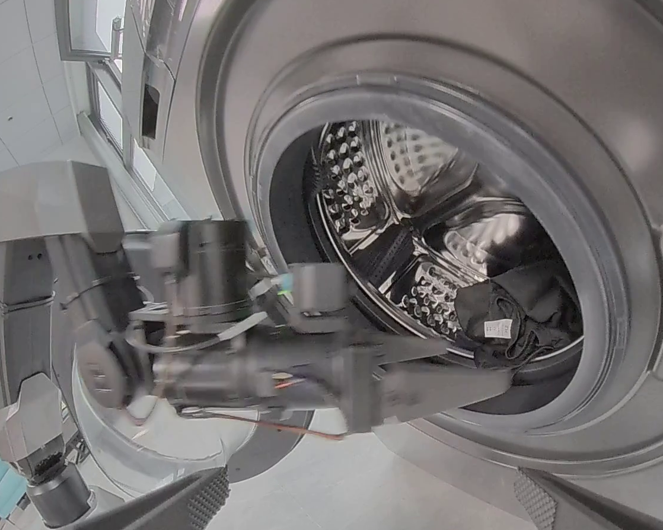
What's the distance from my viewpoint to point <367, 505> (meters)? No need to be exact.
about 0.51 meters
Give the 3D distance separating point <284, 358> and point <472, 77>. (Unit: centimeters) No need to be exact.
about 16 centimeters
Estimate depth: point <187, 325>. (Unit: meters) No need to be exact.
about 0.17 meters
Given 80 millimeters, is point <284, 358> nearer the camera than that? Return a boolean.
false
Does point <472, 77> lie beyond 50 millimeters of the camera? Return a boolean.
true
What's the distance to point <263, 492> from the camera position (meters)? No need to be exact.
about 0.70 meters
